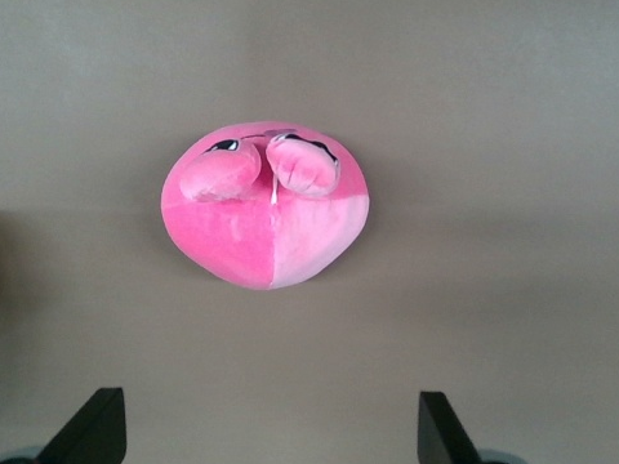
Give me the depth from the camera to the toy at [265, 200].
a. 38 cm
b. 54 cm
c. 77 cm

a.

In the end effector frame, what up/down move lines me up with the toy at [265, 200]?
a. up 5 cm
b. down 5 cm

a.

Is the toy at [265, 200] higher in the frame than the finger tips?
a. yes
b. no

a.

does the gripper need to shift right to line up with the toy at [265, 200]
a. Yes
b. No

b.

